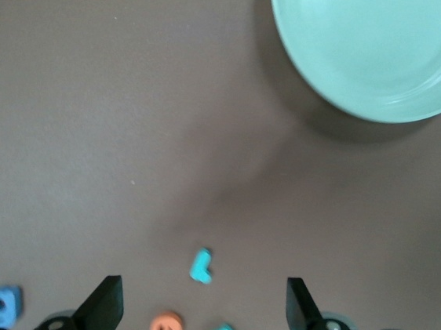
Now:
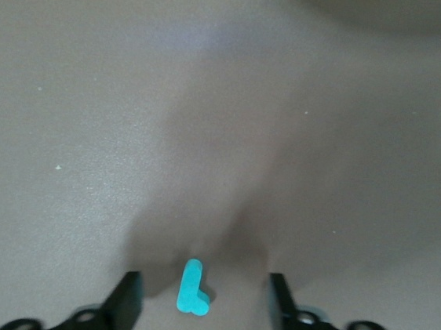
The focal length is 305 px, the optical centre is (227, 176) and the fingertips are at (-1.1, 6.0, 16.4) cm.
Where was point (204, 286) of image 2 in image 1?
[210, 267]
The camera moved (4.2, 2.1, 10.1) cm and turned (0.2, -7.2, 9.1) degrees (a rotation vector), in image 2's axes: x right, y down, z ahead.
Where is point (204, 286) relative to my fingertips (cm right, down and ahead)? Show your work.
Match in image 1: (210, 267)
Lens distortion: small
Corrected for the turn = (210, 267) rotated by (-0.2, 7.2, -9.1) degrees = (263, 267)
Shift in x = 263 - 204 = 59 px
Pixels from centre = 263 - 227 = 36 px
Depth = (focal length · move right - pixels from centre · move ahead) / shift = (305 · 4.2 - 36 · 10.1) / 59 = (1281 - 363.6) / 59 = 917.4 / 59 = 15.5 cm
Right of the camera = (x - centre x) · depth / focal length = (204 - 227) · 15.5 / 305 = -1.2 cm
Down from the camera = (y - centre y) · depth / focal length = (286 - 176) · 15.5 / 305 = 5.6 cm
From the fingertips = (right, down, depth) - fingertips = (-1.2, 5.6, 15.5) - (-1.1, 6.0, 16.4) = (-0.1, -0.4, -0.9) cm
Between the fingers? yes
